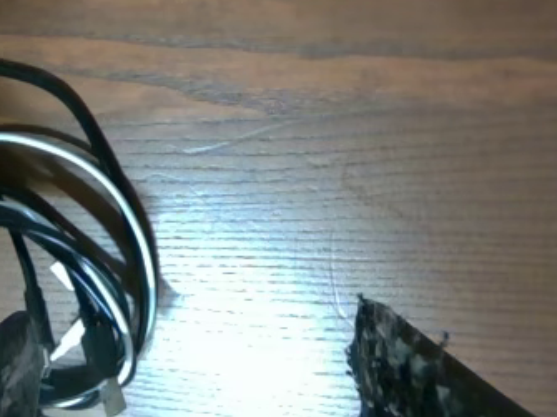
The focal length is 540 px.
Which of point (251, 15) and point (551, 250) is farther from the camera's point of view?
point (551, 250)

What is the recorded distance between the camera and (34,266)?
0.228 meters

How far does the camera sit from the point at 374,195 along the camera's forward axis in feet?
0.687

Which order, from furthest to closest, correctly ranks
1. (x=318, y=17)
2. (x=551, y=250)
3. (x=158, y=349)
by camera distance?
1. (x=158, y=349)
2. (x=551, y=250)
3. (x=318, y=17)

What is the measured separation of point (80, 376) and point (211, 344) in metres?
0.062

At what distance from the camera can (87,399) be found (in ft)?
0.773

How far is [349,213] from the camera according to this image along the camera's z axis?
0.696ft

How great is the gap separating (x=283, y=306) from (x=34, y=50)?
14.4cm

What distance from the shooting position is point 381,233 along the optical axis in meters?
0.214

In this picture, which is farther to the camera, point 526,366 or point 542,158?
point 526,366

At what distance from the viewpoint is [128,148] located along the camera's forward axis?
0.684ft

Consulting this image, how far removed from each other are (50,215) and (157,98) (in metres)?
0.071

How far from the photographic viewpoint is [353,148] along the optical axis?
0.204 m

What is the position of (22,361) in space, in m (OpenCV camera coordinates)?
(-0.038, 0.023, 0.077)

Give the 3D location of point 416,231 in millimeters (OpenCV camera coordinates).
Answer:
(50, 8, 213)

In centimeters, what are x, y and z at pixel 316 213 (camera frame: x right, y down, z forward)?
(1.4, 0.2, 21.3)

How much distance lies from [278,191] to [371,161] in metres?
0.036

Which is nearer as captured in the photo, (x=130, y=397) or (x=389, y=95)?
(x=389, y=95)

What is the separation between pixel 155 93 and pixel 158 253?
0.067m

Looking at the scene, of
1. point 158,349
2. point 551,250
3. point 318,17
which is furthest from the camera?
point 158,349

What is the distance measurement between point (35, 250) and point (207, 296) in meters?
0.078

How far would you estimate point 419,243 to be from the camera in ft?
0.702

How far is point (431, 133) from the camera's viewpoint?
0.201 meters
